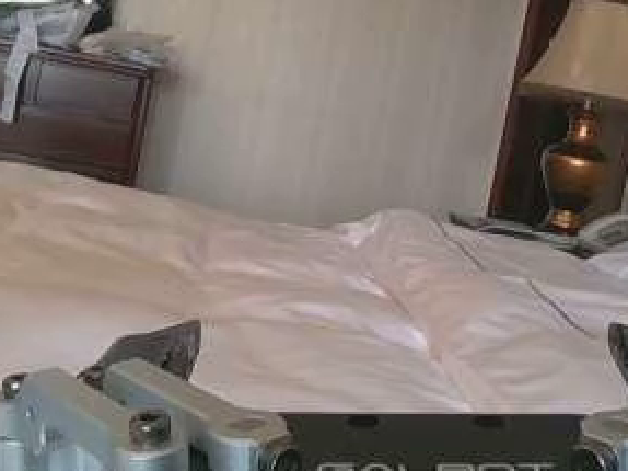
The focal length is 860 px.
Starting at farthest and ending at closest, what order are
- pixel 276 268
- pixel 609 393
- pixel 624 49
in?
pixel 624 49, pixel 276 268, pixel 609 393

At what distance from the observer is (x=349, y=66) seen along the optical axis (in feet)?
12.46

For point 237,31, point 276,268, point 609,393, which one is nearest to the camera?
point 609,393

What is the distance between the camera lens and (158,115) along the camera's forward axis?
3722 millimetres

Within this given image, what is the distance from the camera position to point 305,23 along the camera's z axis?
147.08 inches

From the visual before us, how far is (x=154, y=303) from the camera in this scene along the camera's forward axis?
97.7 cm

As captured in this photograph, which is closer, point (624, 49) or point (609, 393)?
point (609, 393)

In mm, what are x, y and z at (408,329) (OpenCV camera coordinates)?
(114, 111, 1037)

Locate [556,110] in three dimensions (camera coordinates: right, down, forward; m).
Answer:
(1.093, -0.560, 3.759)

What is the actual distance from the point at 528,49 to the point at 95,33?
188.9cm

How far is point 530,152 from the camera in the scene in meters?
3.81

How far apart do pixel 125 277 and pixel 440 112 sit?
2993 millimetres

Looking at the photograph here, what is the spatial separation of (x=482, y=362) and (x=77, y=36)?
2.75 meters

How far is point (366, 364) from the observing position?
86.3cm

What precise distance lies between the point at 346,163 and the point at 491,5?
0.99 m

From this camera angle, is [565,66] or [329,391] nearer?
[329,391]

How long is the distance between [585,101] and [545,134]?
1.27 metres

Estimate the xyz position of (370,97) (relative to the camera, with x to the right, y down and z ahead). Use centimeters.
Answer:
(26.0, -62.6, 383.6)

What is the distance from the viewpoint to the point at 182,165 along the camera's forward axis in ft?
12.38

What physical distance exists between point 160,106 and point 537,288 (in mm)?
2811

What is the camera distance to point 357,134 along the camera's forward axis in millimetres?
3858

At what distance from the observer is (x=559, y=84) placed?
2503mm

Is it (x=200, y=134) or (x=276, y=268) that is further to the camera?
(x=200, y=134)
